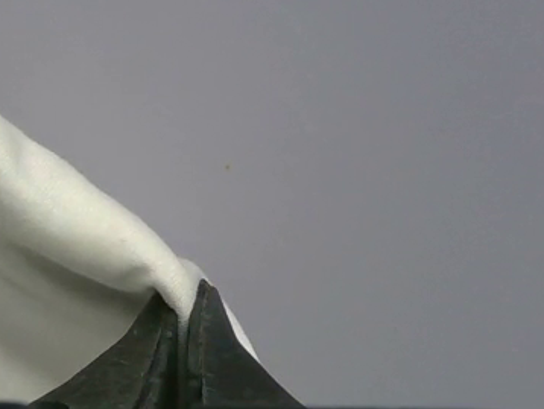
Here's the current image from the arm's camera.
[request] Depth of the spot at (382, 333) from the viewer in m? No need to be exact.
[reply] ~0.27 m
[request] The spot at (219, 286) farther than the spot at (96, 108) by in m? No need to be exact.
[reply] ~0.04 m
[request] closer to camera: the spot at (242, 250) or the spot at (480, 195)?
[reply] The spot at (480, 195)
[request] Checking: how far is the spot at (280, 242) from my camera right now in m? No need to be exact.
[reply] ~0.25 m
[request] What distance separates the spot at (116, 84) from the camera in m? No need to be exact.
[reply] ~0.23 m
